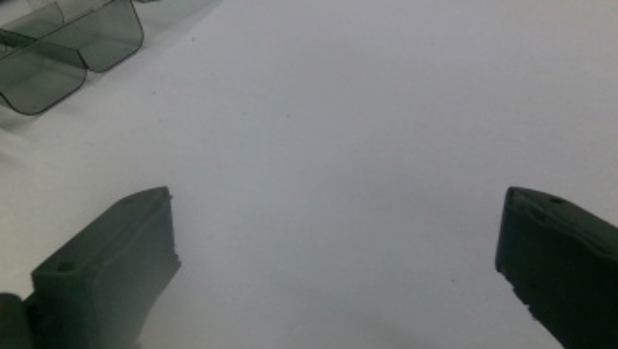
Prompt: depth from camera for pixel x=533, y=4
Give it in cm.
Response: 29.7 centimeters.

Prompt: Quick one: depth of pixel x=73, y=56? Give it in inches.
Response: 11.0 inches.

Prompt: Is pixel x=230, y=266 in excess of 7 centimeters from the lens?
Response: Yep.

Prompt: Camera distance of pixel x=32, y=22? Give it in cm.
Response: 34.4 centimeters.

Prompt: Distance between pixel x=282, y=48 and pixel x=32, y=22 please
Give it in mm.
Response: 238 millimeters.

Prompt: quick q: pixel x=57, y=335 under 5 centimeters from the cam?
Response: Nope.

